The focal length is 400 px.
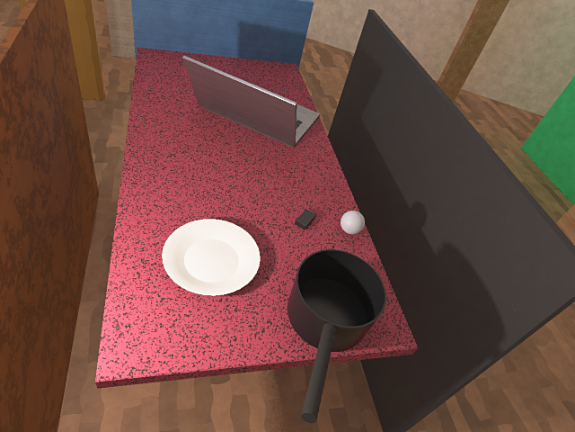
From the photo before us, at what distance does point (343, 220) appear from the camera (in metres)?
0.94

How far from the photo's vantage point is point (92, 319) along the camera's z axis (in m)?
1.44

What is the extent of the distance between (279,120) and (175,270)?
1.640 feet

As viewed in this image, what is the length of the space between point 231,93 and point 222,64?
1.429 ft

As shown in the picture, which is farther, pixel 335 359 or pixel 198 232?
pixel 198 232

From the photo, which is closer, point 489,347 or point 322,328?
point 322,328

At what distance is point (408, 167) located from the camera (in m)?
1.23

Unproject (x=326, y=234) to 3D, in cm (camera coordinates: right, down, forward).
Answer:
(9.3, 4.4, 95.1)

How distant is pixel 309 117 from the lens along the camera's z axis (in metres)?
1.28

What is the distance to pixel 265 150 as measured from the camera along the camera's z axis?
1.13 metres

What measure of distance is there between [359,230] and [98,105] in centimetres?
198.7

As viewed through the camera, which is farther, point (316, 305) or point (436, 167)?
point (436, 167)

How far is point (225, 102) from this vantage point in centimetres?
111.9

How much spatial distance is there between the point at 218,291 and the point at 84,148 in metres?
1.11

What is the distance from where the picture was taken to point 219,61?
1442mm

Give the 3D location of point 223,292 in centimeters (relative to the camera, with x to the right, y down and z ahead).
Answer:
(-12.1, 14.5, 75.8)

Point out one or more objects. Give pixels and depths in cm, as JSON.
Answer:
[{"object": "laptop", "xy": [249, 104], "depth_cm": 107.1}, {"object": "plate", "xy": [211, 256], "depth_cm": 83.3}, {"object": "ball", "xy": [352, 222], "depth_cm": 92.7}, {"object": "pot", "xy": [337, 301], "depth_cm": 82.0}]

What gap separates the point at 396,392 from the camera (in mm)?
1291
